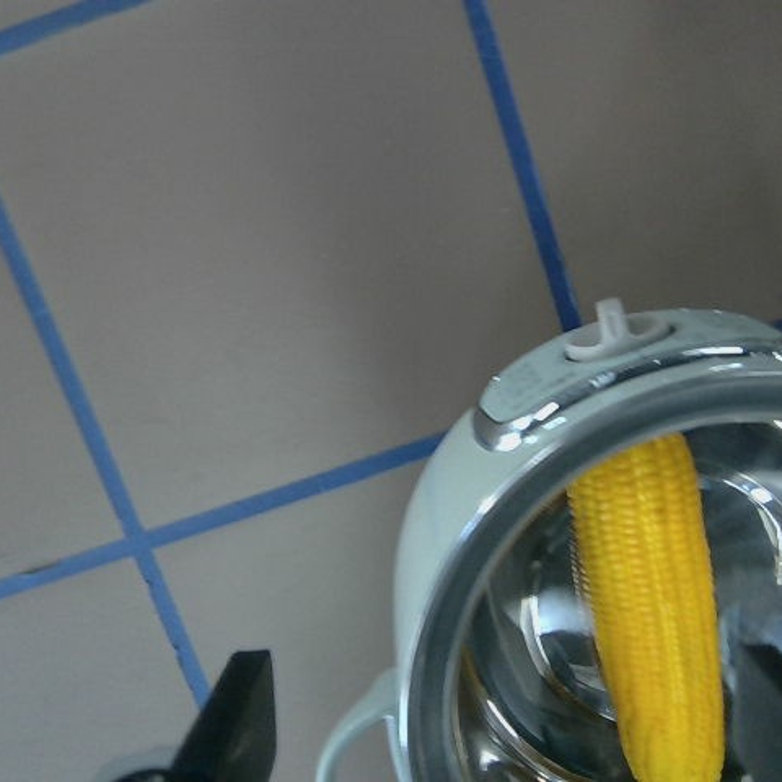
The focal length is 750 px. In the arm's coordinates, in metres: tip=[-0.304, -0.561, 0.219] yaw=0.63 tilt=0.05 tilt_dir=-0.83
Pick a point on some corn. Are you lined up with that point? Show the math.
Corn: at (642, 553)
Going straight down, the gripper lands at: (476, 531)
Gap right in the picture ~ 0.066 m
Gap up in the picture ~ -0.025 m
Picture right, in the arm's axes = (cos(yaw), sin(yaw)) = (cos(0.63), sin(0.63)) = (0.808, 0.589)
Picture up, in the arm's axes = (-sin(yaw), cos(yaw)) = (-0.589, 0.808)
Move = gap right * picture right + gap up * picture up = 0.066 * (0.808, 0.589) + (-0.025) * (-0.589, 0.808) = (0.068, 0.019) m
New position = tip + move = (-0.304, -0.561) + (0.068, 0.019) = (-0.236, -0.542) m
Length of the move = sqrt(0.068**2 + 0.019**2) = 0.071 m
Lined up (within 0.02 m)? 0.071 >= 0.02, so no
